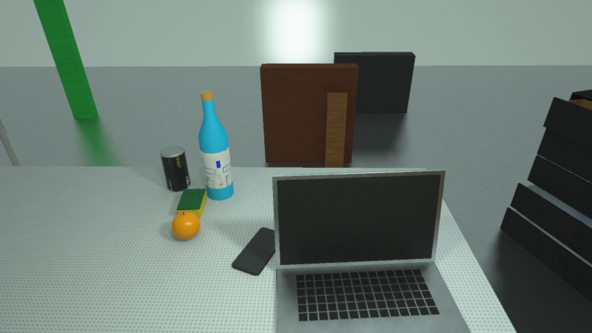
nearest pick (the phone seen at 256,252, the sponge seen at 192,201): The phone.
nearest pick (the can seen at 175,168, the laptop seen at 361,254): The laptop.
nearest pick (point 201,298, point 228,185): Point 201,298.
nearest pick (point 107,170, point 446,224): Point 446,224.
nearest pick (point 423,275, point 565,177): Point 423,275.
viewer distance to point 310,117: 260.6 cm.
Euclidean the sponge seen at 192,201–the can seen at 175,168: 12.3 cm.
